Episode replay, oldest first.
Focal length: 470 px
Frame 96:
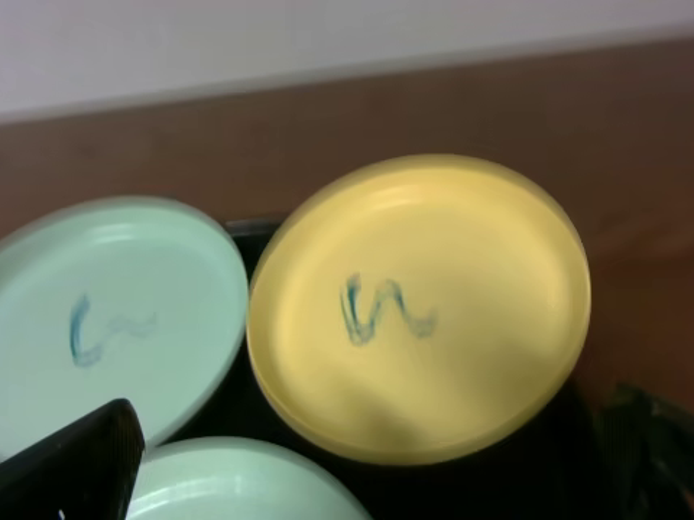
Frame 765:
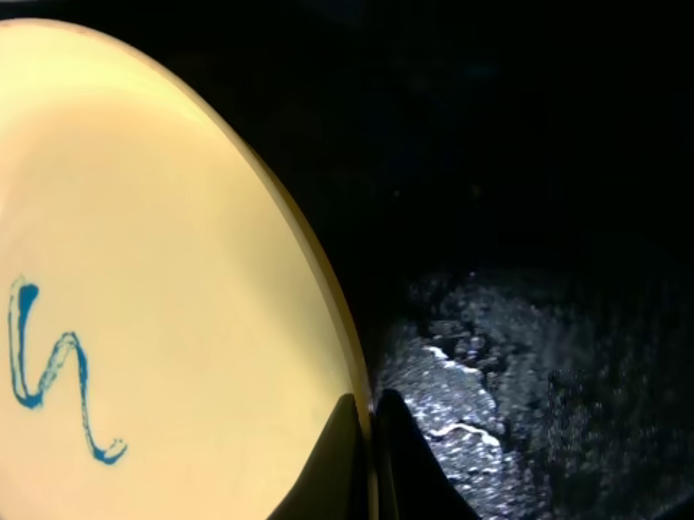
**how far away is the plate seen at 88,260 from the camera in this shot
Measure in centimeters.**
11.0 cm

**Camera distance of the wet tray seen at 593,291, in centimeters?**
11.4 cm

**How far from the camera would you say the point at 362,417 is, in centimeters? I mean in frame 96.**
22.8 cm

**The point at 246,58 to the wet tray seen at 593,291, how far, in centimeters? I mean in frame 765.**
10.5 cm

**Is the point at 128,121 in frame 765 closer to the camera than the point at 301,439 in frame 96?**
yes

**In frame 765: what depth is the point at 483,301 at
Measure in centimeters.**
12.1 cm

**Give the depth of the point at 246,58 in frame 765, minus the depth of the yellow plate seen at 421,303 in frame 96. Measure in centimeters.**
-14.4 cm

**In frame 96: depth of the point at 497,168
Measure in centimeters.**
37.0 cm

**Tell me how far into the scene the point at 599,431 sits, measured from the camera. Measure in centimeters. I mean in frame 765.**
12.3 cm

